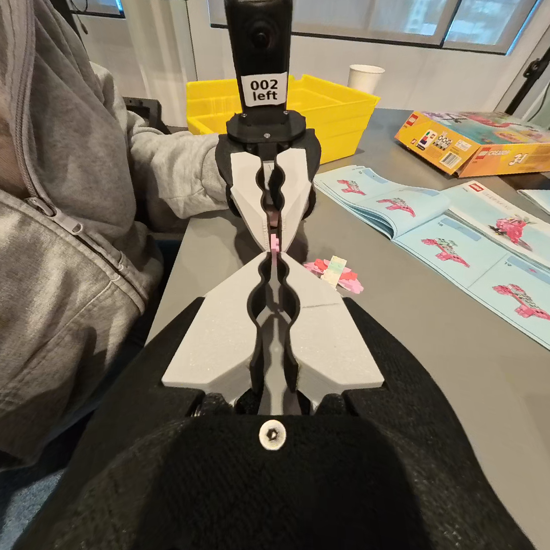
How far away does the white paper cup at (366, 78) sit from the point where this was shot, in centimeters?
57.7 centimeters
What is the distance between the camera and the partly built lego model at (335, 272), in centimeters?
23.9 centimeters
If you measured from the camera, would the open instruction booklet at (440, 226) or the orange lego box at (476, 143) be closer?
the open instruction booklet
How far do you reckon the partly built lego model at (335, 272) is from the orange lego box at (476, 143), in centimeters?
41.1 centimeters
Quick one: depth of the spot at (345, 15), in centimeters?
212.5 centimeters
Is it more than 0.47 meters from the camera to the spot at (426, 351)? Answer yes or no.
no
